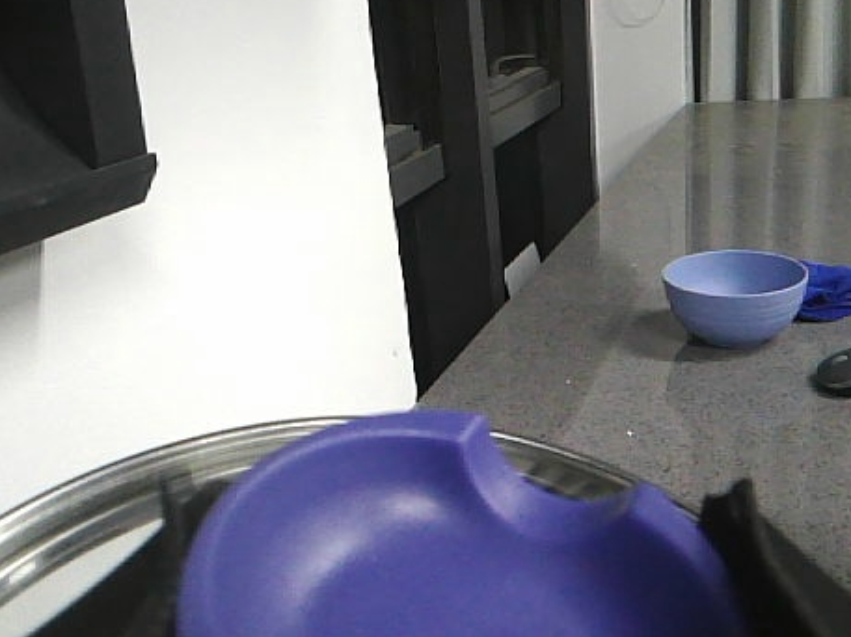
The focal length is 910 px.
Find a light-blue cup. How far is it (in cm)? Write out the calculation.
Pixel: (732, 297)
Opposite edges: (667, 298), (803, 298)
Apparent size = 803 - 667 = 136 px
True size: about 13.2 cm
Depth = focal length * true size / apparent size = 910 * 13.2 / 136 = 88.3 cm
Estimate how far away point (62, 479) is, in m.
0.49
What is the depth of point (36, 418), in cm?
47.3
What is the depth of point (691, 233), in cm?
135.9
